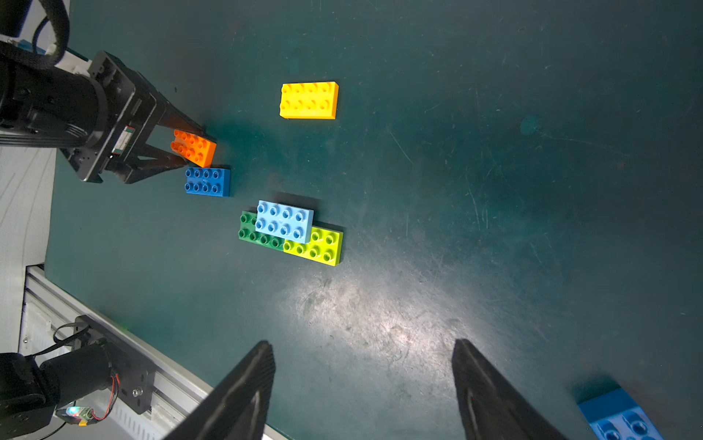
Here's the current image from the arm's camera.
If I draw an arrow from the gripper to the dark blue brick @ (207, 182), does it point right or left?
left
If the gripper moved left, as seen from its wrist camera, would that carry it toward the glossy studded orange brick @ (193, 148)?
yes
